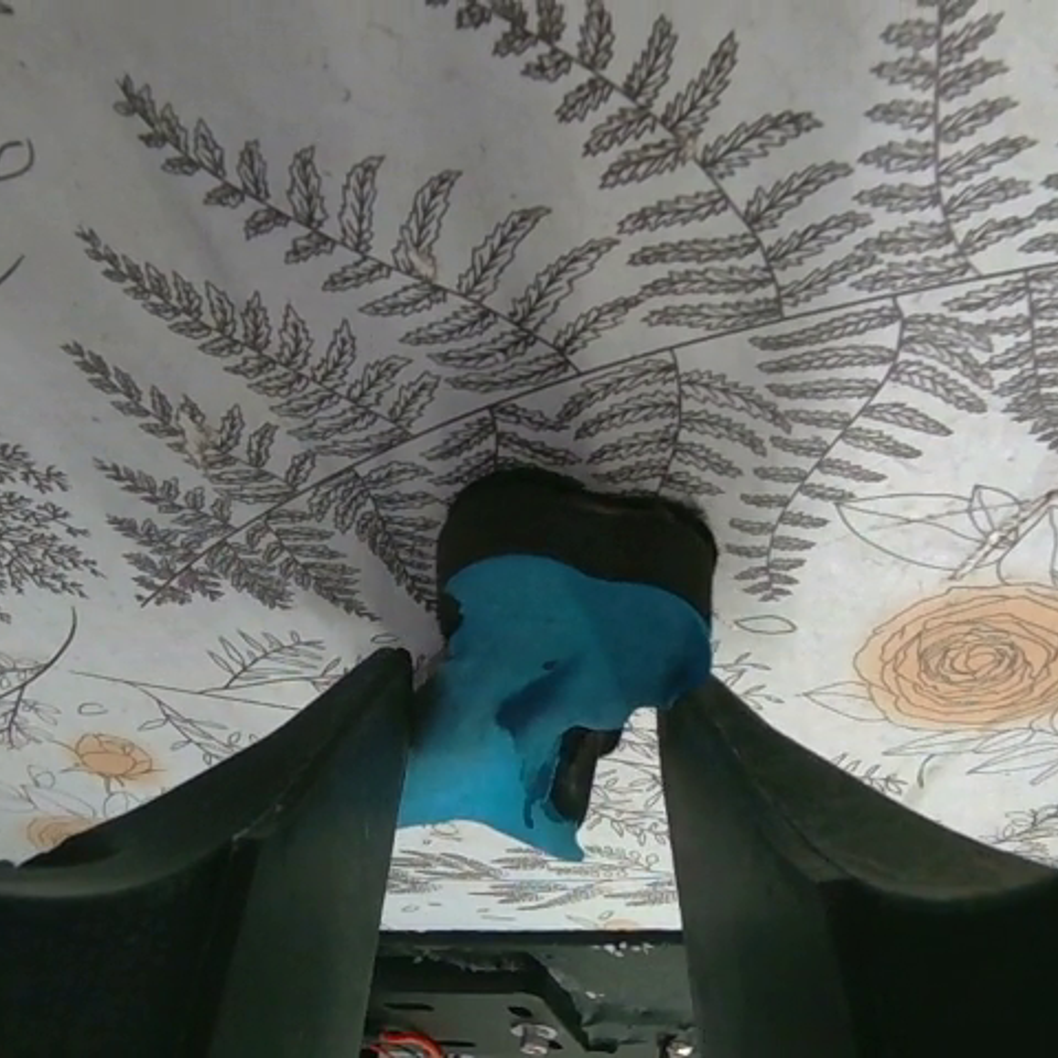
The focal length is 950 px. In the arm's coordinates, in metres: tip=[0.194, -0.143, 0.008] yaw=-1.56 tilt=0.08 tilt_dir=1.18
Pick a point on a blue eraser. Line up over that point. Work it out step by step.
Blue eraser: pixel (552, 662)
Spot straight below the gripper: (533, 662)
Offset right in the picture ≈ 0.004 m
Offset up in the picture ≈ 0.019 m
Picture right, in the arm's axes = (cos(yaw), sin(yaw)) = (cos(-1.56), sin(-1.56)) = (0.011, -1.000)
Picture up, in the arm's axes = (-sin(yaw), cos(yaw)) = (1.000, 0.011)
Move = offset right · picture right + offset up · picture up = 0.004 · (0.011, -1.000) + 0.019 · (1.000, 0.011) = (0.019, -0.004) m
Target = tip + move = (0.194, -0.143) + (0.019, -0.004) = (0.213, -0.147) m
Distance to move = √(0.019² + (-0.004)²) = 0.019 m
Lined up to begin with (within 0.02 m)? 0.019 < 0.02, so yes
